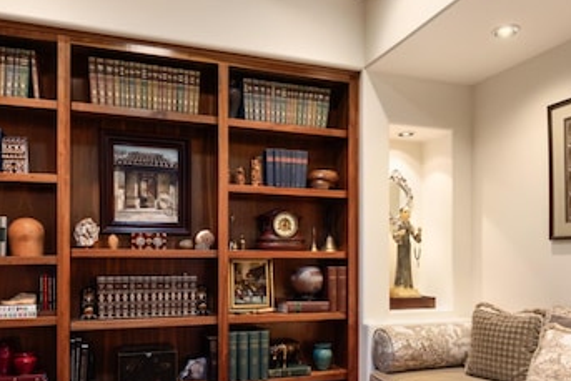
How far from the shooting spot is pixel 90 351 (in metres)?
2.49

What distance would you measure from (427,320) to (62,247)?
7.09 ft

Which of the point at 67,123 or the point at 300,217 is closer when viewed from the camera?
the point at 67,123

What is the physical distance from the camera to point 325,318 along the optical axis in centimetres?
282

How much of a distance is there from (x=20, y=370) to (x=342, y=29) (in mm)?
2571

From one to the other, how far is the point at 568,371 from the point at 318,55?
208 centimetres

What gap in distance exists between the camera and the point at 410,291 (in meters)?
3.22

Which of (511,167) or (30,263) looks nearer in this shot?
(30,263)

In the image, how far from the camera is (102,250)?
245 centimetres

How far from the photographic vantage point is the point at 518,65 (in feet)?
9.74

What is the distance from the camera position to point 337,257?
2910mm

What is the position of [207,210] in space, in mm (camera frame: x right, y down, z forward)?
(-466, 134, 2875)

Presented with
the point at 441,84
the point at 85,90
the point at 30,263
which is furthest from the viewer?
the point at 441,84

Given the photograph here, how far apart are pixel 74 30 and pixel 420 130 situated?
2103mm

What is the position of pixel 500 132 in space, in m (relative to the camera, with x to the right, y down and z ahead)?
(1.35, -0.35, 3.07)

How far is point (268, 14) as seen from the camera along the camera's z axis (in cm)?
282

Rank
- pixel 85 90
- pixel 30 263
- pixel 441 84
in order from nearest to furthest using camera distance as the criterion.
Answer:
pixel 30 263, pixel 85 90, pixel 441 84

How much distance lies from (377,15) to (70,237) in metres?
2.10

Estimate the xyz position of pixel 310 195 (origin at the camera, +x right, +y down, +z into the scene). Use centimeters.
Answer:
(15, 5, 288)

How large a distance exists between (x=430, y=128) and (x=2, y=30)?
245 cm

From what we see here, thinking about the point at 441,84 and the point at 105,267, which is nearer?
the point at 105,267

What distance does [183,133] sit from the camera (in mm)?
2872

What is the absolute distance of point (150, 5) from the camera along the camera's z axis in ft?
8.54
